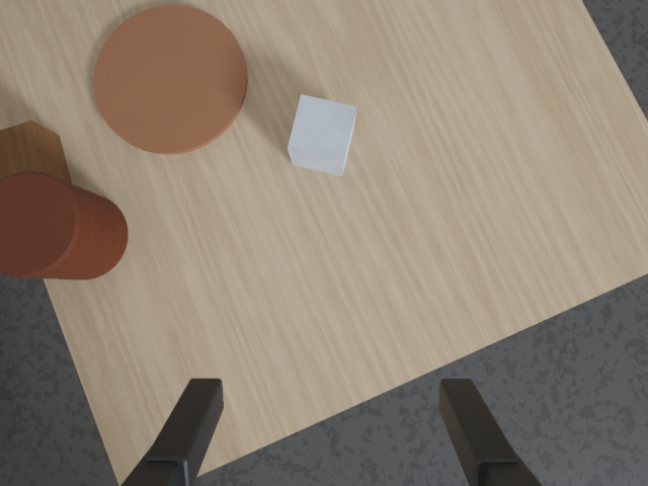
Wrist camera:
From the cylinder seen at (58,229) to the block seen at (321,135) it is 13 centimeters.
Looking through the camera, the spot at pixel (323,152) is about 23 centimeters away.
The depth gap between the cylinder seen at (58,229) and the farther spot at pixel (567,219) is 5 centimeters.
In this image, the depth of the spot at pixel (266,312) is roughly 25 centimeters.
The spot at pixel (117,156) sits 27 centimeters from the camera.
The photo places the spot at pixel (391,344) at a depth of 25 centimeters.
